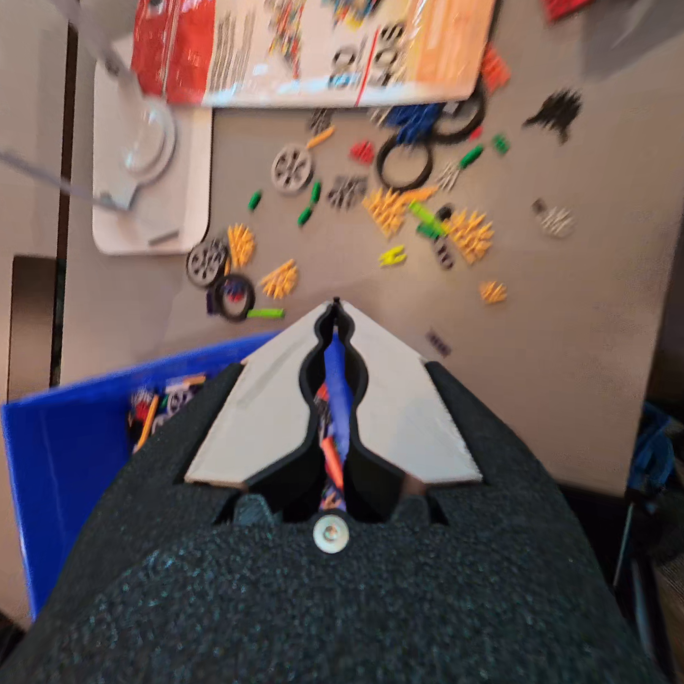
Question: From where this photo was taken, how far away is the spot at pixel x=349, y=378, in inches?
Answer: Approx. 4.4 inches

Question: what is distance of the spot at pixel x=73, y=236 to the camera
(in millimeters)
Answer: Approx. 369 millimeters

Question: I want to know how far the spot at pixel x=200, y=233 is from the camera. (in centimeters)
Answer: Approx. 30.3 centimeters

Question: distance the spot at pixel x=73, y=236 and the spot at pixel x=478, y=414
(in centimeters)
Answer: Approx. 49.0 centimeters

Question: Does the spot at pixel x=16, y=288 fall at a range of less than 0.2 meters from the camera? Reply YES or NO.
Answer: NO

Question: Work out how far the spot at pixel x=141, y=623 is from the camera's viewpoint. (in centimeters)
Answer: Approx. 4.2 centimeters

